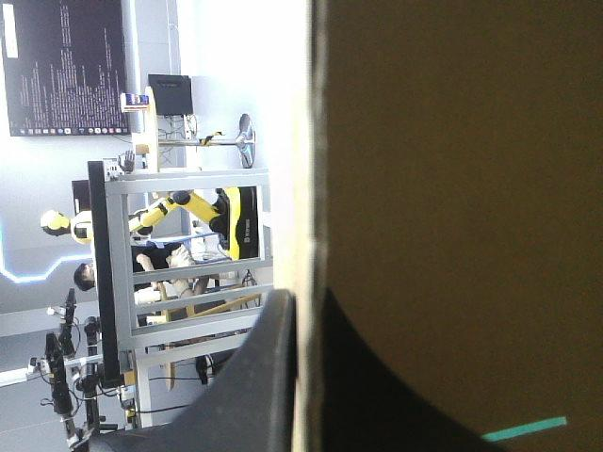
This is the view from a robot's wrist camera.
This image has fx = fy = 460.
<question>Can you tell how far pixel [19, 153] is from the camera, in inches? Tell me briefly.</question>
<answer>The z-distance from the camera to pixel [19, 153] is 166.8 inches.</answer>
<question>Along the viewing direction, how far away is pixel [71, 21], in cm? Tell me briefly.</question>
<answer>In camera coordinates, pixel [71, 21] has a depth of 422.9 centimetres.</answer>
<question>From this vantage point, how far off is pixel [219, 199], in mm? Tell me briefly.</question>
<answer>Pixel [219, 199] is at a depth of 3307 millimetres.</answer>
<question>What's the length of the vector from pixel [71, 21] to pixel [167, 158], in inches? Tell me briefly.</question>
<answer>The Euclidean distance from pixel [71, 21] to pixel [167, 158] measures 58.0 inches.</answer>
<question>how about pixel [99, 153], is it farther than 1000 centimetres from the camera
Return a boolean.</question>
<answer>false</answer>
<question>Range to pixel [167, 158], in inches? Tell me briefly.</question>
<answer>In this image, the depth of pixel [167, 158] is roughly 171.8 inches.</answer>
